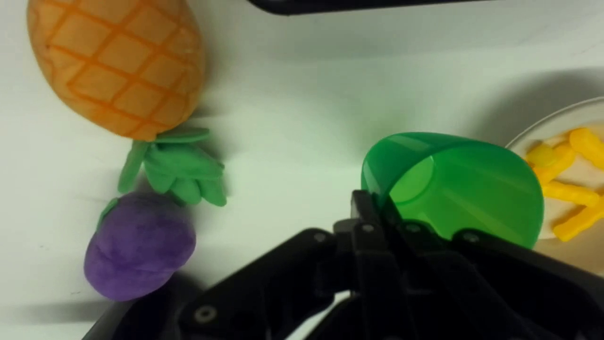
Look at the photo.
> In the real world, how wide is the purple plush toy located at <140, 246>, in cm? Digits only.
8.1
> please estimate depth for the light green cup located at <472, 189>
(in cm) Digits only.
19.4
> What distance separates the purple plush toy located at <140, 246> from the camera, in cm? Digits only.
23.3
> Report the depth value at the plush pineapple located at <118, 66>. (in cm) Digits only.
17.3
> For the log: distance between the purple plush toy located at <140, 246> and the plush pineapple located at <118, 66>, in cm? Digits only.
12.0
